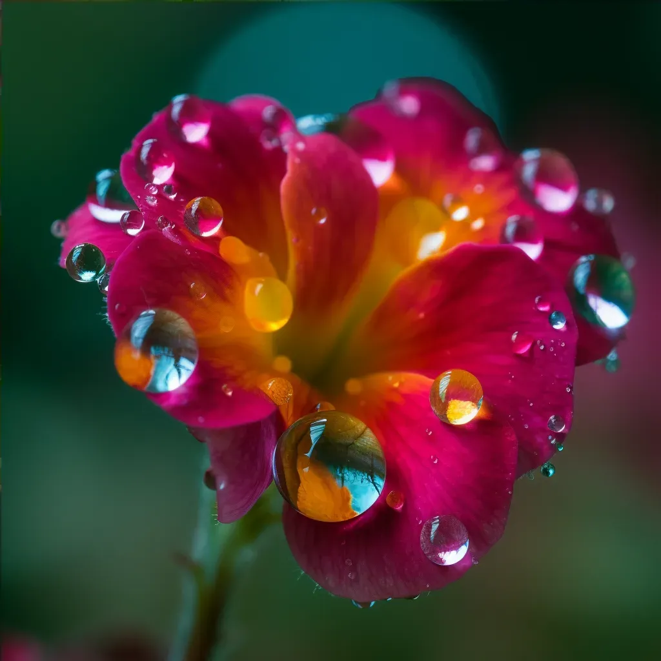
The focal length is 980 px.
How far does the camera sit from the flower petal at 325,235?
[1] 0.05 m
[2] 0.07 m
Answer: 1
How far back from the lens is the tiny water bead at 330,466?
[1] 0.02 m
[2] 0.04 m
Answer: 2
Under 0.079 m from the camera, pixel 439,316?
[1] Yes
[2] No
Answer: 1
Q: distance between pixel 439,316 and the magenta petal at 426,495?
[1] 0.02 m
[2] 0.03 m
[3] 0.01 m
Answer: 3
Depth reading at the magenta petal at 426,495? Measure in metres. A rough figure will do.
Answer: 0.04 m
Say the depth of pixel 302,546. Measure in metres. A rough figure will do.
Answer: 0.04 m
How far back from the lens is pixel 312,456?
[1] 0.02 m
[2] 0.04 m
Answer: 2
Say the depth of pixel 465,158.
[1] 0.05 m
[2] 0.11 m
Answer: 1
